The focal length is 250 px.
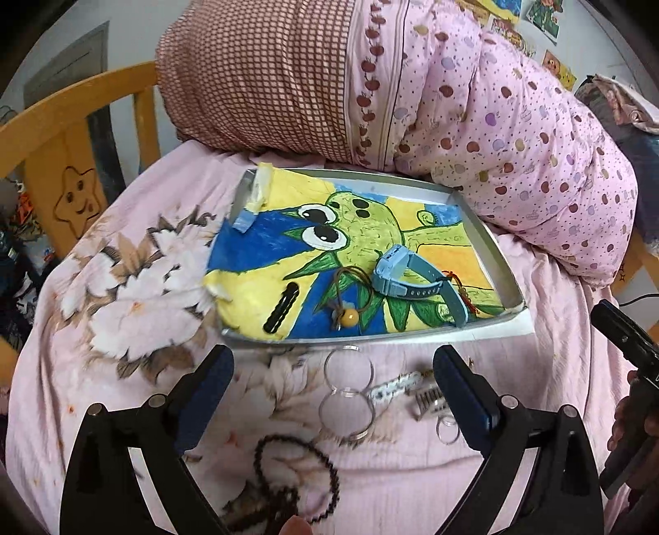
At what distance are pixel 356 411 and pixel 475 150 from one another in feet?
1.196

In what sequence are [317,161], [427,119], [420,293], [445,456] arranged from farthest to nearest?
[317,161] > [427,119] > [420,293] > [445,456]

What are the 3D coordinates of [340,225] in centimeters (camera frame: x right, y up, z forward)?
(1.2, 6.7, 32.5)

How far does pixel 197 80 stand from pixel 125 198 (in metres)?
0.203

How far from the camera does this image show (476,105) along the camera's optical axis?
0.242 metres

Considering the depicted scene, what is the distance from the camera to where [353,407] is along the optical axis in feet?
0.615

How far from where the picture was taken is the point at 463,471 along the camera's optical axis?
0.151m

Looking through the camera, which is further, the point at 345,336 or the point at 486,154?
the point at 486,154

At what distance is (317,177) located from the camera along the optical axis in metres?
0.351

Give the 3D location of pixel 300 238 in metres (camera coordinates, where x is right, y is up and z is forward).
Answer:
(-0.036, 0.047, 0.299)

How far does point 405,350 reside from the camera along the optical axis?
232 mm

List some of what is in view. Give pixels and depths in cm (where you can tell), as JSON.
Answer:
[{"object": "dark bead string", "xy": [297, 482]}, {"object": "small metal comb-like clip", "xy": [426, 401], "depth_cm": 19.6}, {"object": "blue watch", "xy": [408, 276]}, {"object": "black hair clip", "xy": [282, 307], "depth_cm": 23.7}, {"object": "cartoon drawing", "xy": [371, 231], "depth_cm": 32.8}, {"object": "pink bedsheet", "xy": [536, 391]}]

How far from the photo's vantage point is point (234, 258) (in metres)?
0.249

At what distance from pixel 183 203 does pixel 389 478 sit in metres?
0.397

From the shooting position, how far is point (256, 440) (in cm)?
15.5

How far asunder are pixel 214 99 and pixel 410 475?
507 mm

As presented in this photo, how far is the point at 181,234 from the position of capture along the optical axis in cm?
26.6
